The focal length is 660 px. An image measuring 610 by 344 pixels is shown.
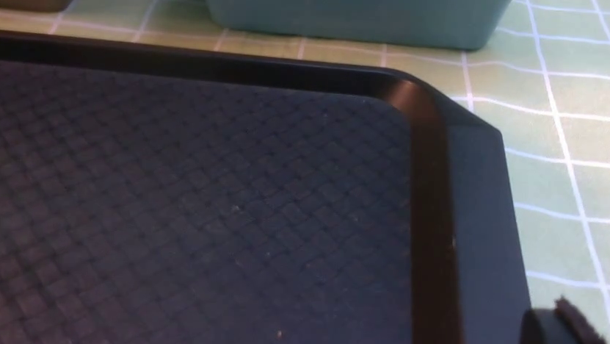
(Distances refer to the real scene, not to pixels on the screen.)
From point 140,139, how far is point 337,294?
126 mm

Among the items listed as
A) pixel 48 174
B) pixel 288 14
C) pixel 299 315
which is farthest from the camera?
pixel 288 14

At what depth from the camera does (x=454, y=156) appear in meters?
0.270

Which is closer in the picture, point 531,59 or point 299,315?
point 299,315

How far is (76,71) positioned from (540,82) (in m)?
0.254

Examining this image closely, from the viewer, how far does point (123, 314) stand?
0.811 ft

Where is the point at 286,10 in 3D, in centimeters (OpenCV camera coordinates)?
(-1.0, -9.1, 37.9)

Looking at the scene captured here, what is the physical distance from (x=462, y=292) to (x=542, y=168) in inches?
5.15

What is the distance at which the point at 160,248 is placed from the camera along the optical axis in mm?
270

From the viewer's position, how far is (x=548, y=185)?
314 mm

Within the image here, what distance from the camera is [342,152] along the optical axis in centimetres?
31.3

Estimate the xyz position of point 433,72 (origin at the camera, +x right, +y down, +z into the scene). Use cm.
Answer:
(7.3, -5.7, 37.3)

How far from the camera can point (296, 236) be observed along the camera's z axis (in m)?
0.275

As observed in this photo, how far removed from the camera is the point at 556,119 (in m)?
0.352

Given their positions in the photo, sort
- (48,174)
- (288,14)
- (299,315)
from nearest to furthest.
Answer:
(299,315) < (48,174) < (288,14)

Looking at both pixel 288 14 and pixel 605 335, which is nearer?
pixel 605 335

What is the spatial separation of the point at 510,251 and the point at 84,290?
157 millimetres

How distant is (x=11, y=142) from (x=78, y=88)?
4.6 cm

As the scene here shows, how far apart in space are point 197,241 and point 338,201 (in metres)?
0.061

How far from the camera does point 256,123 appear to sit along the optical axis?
32.8 centimetres

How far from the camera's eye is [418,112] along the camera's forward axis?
1.078ft

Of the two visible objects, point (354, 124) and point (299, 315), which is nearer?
point (299, 315)

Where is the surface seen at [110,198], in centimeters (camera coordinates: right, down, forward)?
(-8.2, 1.1, 29.1)
